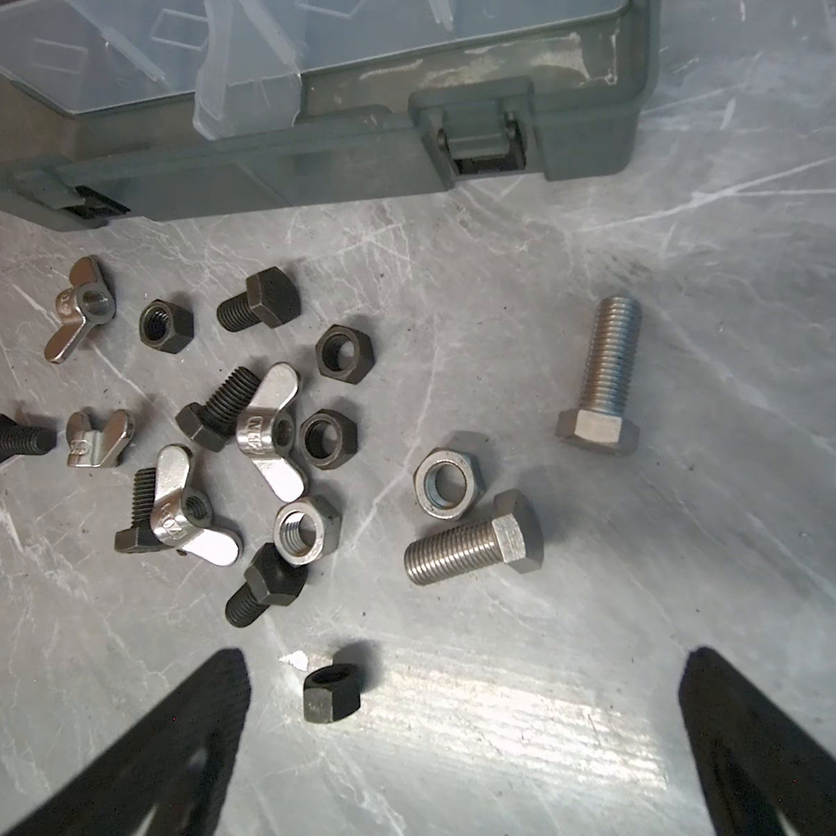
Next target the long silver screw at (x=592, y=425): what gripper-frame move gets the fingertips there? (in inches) 1.7 inches right / 0.6 inches up / 2.7 inches forward.
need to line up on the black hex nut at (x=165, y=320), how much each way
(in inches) 5.6 inches left / 0.8 inches up.
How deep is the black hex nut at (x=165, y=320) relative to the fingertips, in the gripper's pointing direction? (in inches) 6.3 inches.
